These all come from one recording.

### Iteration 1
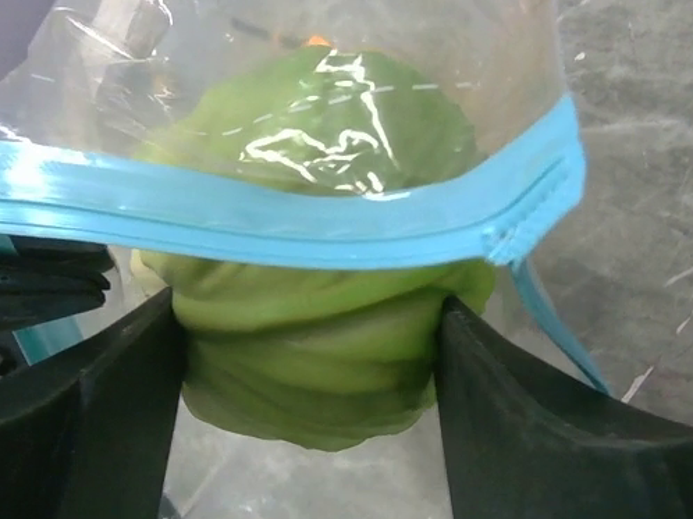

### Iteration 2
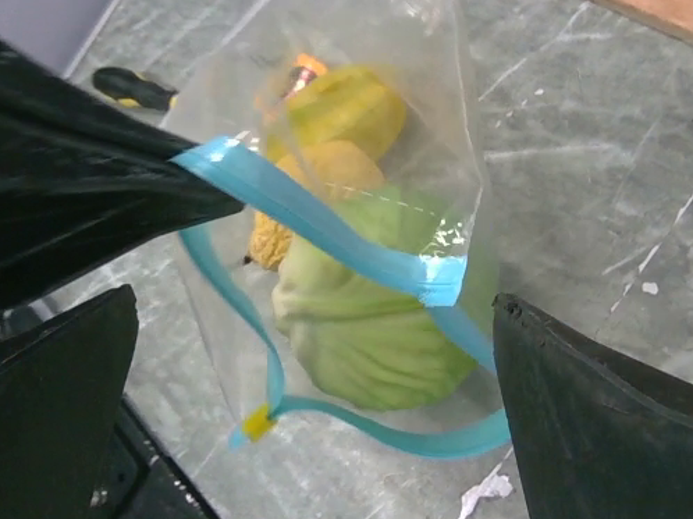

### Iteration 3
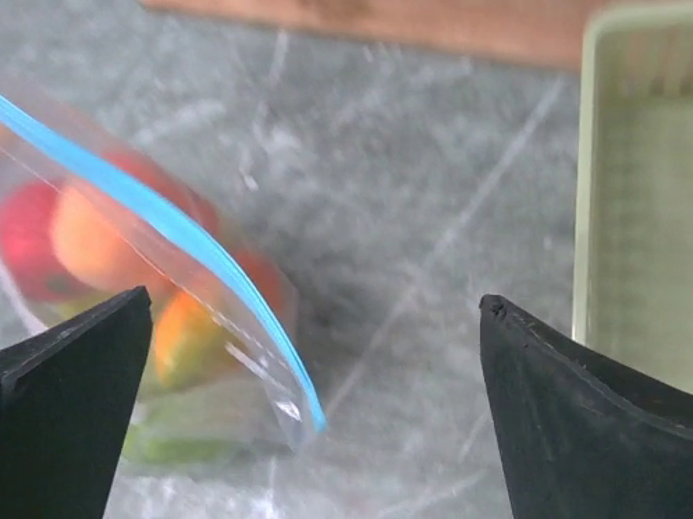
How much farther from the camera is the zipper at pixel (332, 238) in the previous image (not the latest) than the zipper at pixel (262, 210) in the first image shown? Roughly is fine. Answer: 0.07 metres
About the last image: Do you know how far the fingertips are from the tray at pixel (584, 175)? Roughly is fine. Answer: 0.17 metres
